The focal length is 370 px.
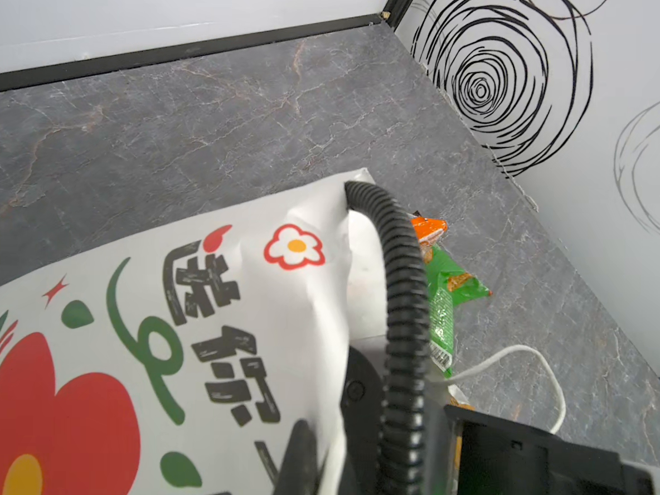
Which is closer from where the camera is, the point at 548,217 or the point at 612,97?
the point at 612,97

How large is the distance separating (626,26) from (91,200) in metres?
0.65

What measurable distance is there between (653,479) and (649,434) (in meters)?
0.48

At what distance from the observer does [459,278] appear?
15.83 inches

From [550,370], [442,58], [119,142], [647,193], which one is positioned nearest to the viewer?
[119,142]

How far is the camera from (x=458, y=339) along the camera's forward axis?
0.45m

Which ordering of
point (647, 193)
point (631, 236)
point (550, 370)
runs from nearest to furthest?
1. point (550, 370)
2. point (647, 193)
3. point (631, 236)

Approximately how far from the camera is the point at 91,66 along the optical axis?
0.41 meters

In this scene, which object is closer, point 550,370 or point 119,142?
point 119,142

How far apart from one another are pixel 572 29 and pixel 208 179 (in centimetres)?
52.1

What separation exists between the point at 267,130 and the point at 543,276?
1.391 ft

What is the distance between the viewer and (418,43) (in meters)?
0.69

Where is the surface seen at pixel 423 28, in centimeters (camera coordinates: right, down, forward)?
(17.0, -37.6, 66.6)

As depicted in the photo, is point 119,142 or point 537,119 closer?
point 119,142

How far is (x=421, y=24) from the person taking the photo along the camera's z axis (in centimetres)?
66.4

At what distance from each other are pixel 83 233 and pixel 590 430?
588 mm

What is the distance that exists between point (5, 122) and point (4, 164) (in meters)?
0.04

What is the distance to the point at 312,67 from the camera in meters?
0.53

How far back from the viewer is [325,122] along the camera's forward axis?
0.49m

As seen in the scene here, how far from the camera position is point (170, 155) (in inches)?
15.39

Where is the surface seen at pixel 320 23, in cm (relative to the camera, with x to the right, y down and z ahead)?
(-1.7, -34.4, 59.0)

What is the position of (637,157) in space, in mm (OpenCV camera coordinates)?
(415, -116, 513)

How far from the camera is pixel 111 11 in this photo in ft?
1.29
